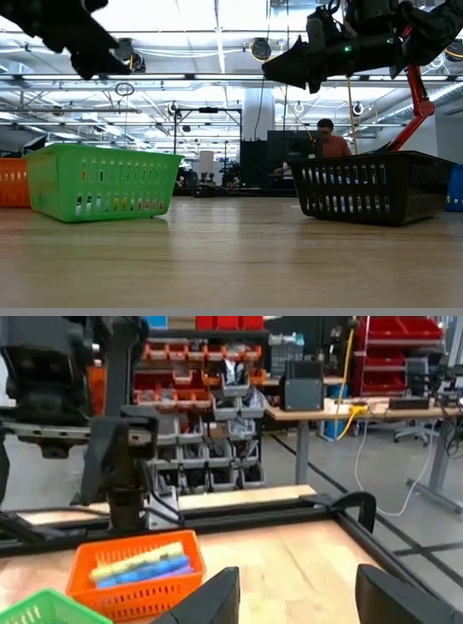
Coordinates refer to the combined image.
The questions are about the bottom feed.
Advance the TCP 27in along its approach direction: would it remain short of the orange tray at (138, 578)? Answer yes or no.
No
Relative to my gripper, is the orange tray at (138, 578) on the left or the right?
left
